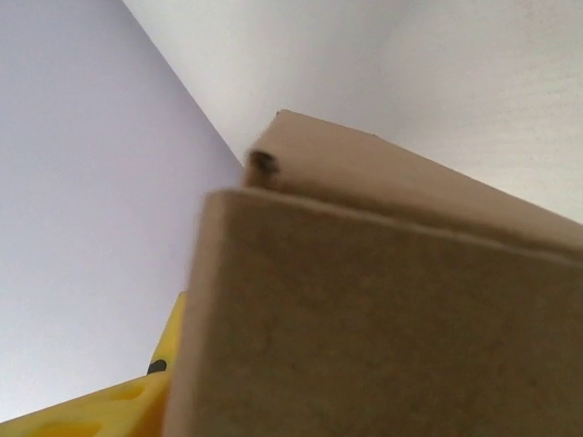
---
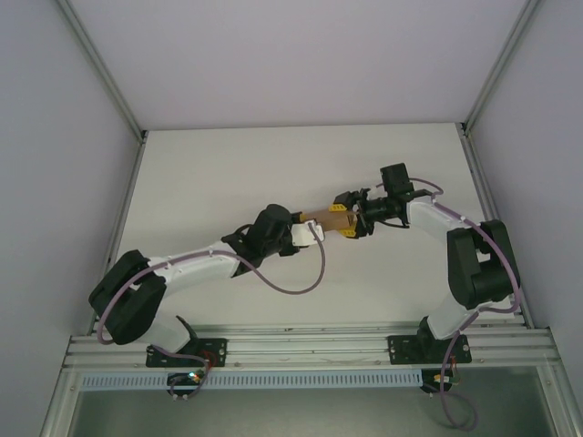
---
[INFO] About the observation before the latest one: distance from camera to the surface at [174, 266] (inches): 26.0
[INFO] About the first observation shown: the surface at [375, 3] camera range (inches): 7.4
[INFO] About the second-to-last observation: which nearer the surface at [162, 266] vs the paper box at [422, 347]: paper box at [422, 347]
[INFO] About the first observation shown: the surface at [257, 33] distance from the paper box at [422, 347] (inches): 11.9
